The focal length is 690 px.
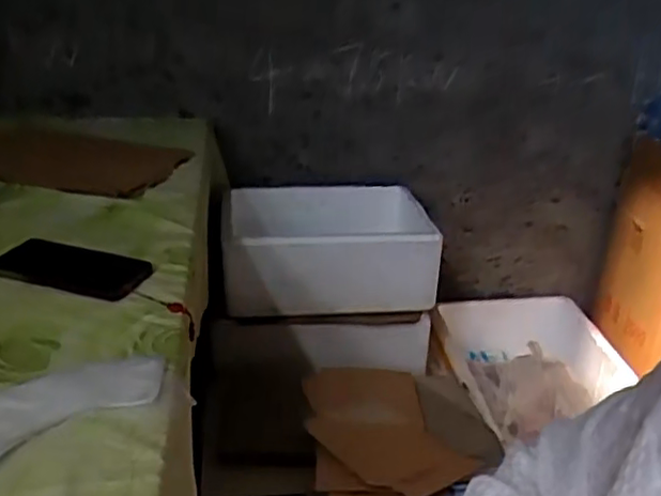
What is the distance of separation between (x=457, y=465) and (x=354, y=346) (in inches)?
15.18

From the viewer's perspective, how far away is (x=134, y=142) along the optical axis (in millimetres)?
1171

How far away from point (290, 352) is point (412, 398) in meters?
0.244

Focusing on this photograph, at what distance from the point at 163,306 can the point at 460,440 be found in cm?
53.4

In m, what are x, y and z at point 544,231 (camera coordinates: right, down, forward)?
(0.533, -0.041, 1.705)

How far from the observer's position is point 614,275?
1589mm

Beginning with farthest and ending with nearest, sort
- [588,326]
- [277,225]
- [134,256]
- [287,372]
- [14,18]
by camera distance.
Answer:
[588,326] → [277,225] → [287,372] → [14,18] → [134,256]

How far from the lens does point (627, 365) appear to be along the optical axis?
1.496 m

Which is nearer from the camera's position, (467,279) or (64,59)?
(64,59)

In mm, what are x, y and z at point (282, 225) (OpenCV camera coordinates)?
(-98, -47, 1408)

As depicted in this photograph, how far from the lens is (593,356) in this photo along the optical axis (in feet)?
5.105

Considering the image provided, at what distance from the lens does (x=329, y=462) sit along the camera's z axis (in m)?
0.932

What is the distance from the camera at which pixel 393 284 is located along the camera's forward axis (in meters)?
1.266

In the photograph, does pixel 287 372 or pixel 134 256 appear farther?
pixel 287 372

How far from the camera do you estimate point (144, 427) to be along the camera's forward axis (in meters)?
0.538

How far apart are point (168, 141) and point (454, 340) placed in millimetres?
815

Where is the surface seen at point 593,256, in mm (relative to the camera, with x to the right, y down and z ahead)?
(673, 21, 1758)

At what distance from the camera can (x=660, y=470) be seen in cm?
25.0

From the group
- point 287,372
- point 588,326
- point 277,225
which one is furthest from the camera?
point 588,326

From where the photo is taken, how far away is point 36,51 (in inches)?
43.62

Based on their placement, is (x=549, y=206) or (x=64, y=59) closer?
(x=64, y=59)

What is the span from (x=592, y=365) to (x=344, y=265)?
0.692 metres

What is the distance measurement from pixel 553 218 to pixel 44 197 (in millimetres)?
1224
